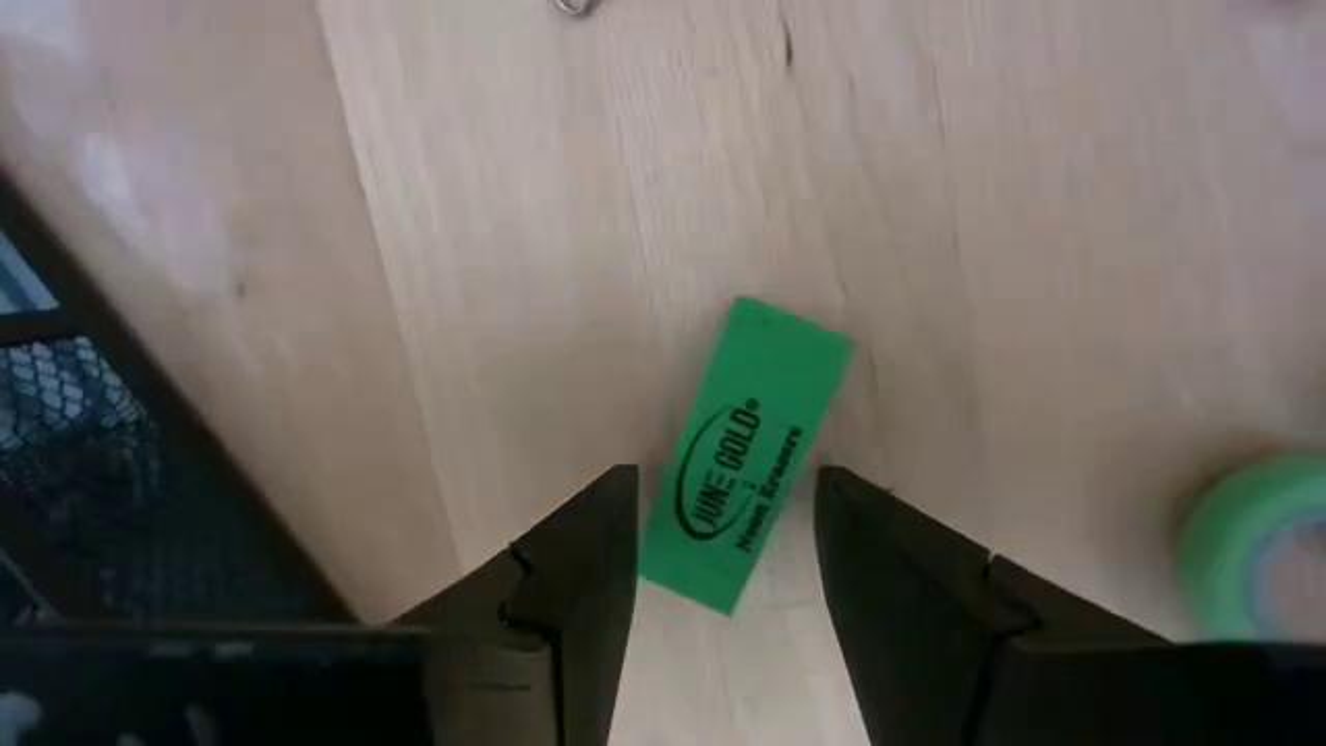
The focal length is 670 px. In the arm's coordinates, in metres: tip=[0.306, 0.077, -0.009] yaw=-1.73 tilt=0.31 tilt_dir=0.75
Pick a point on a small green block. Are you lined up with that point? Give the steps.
Small green block: pixel (746, 456)
Where the gripper would land: (731, 497)
Gap right in the picture ≈ 0.004 m
Gap up in the picture ≈ 0.010 m
Picture right, in the arm's axes = (cos(yaw), sin(yaw)) = (cos(-1.73), sin(-1.73)) = (-0.159, -0.987)
Picture up, in the arm's axes = (-sin(yaw), cos(yaw)) = (0.987, -0.159)
Move = gap right · picture right + gap up · picture up = 0.004 · (-0.159, -0.987) + 0.010 · (0.987, -0.159) = (0.009, -0.006) m
Target = tip + move = (0.306, 0.077) + (0.009, -0.006) = (0.315, 0.071) m
Distance to move = √(0.009² + (-0.006)²) = 0.011 m
Lined up (within 0.02 m)? 0.011 < 0.02, so yes
